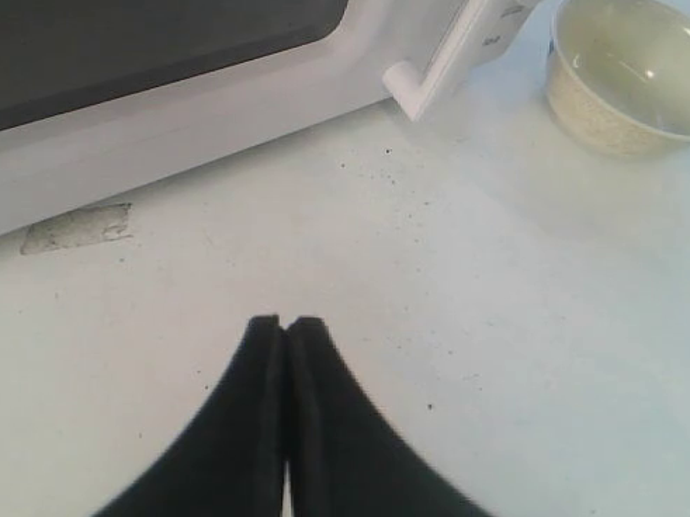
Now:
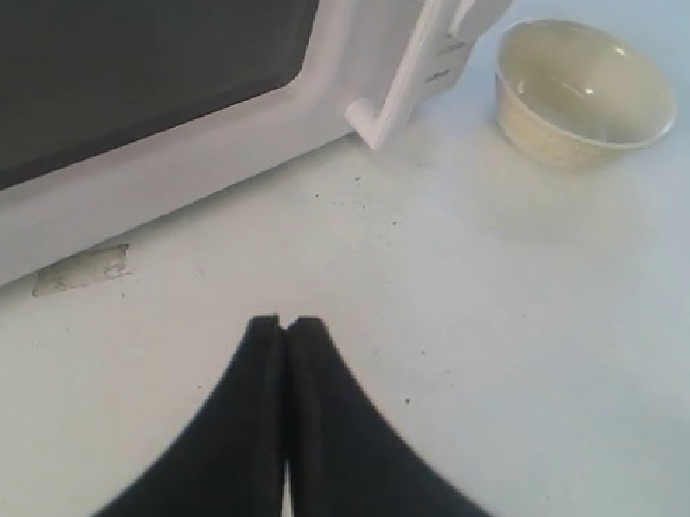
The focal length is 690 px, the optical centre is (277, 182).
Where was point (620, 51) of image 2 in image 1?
[689, 32]
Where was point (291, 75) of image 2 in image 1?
[330, 28]
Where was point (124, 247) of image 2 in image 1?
[126, 207]
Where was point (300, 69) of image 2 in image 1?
[339, 22]
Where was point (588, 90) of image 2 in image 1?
[648, 72]
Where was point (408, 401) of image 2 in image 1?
[430, 406]
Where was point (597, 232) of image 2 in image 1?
[648, 230]
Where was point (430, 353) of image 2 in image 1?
[457, 352]
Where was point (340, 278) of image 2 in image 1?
[363, 261]
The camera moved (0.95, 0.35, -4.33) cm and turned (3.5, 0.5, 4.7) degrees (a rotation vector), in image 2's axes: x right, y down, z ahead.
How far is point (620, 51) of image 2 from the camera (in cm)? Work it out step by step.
Same point in image 1: (689, 32)
Lens distortion: small
Corrected for the turn = (689, 32) rotated by (-3.5, -0.5, -4.7) degrees = (664, 44)
Disparity in x = 664 - 620 = 44 px
Pixels from centre = 664 - 277 = 387 px
Depth = (focal length * move right - pixels from centre * move ahead) / disparity = (690 * 0.95 - 387 * (-4.33)) / 44 = (655.5 - (-1675.71)) / 44 = 2331.21 / 44 = 53.0 cm
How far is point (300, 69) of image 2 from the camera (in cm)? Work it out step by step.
Same point in image 1: (339, 22)
Lens distortion: small
Corrected for the turn = (339, 22) rotated by (-3.5, -0.5, -4.7) degrees = (321, 62)
Disparity in x = 321 - 300 = 21 px
Pixels from centre = 321 - 277 = 44 px
Depth = (focal length * move right - pixels from centre * move ahead) / disparity = (690 * 0.95 - 44 * (-4.33)) / 21 = (655.5 - (-190.52)) / 21 = 846.02 / 21 = 40.3 cm
